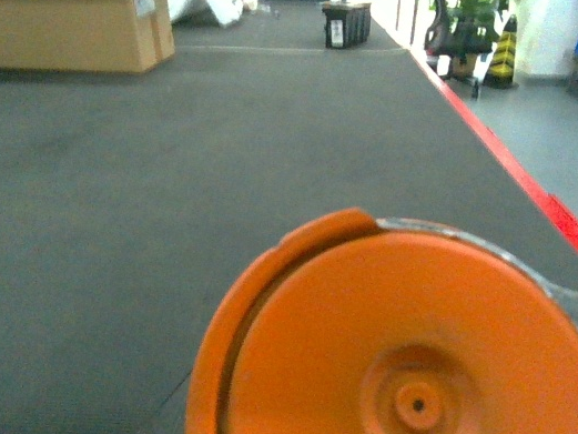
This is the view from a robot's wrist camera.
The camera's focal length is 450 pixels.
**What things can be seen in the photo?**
A large round orange object, a dark grey surface, a cardboard box, a black crate or bin, a red strip along an edge, and a black-and-yellow striped object in the background.

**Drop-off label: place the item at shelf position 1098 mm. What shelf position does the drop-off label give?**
The label gives a shelf position of 1098 mm.

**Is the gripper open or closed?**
Can't tell; no jaws are clearly visible.

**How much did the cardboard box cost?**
Can't tell from the photo.

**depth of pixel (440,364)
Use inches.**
2.7 in.

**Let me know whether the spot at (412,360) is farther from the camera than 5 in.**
No.

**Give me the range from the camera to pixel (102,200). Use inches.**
23.6 in.

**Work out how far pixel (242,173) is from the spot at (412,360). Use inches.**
24.3 in.

